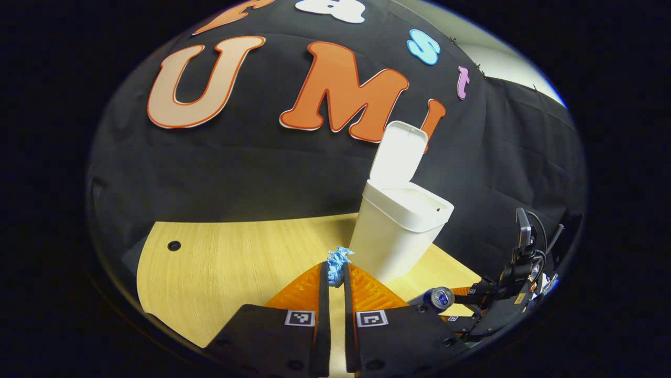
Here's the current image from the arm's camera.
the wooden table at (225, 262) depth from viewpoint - 36 cm
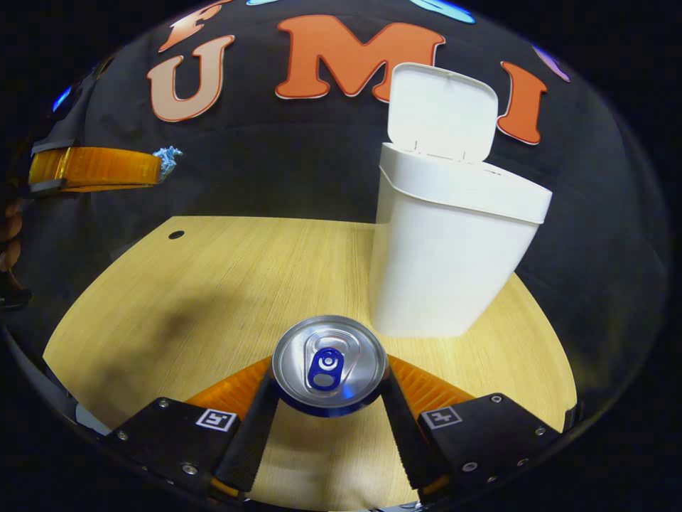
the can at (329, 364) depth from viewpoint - 11 cm
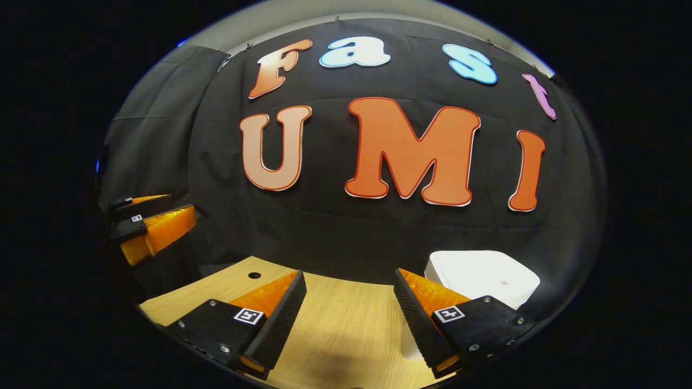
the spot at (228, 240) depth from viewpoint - 57 cm
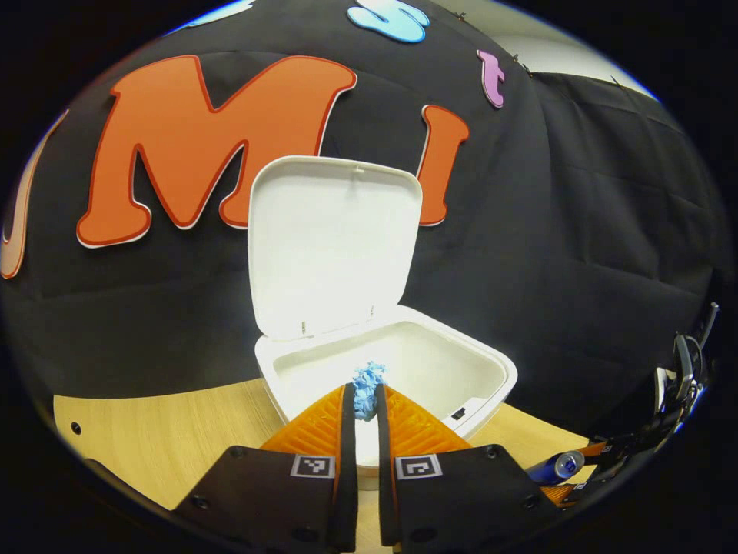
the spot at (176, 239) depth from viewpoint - 25 cm
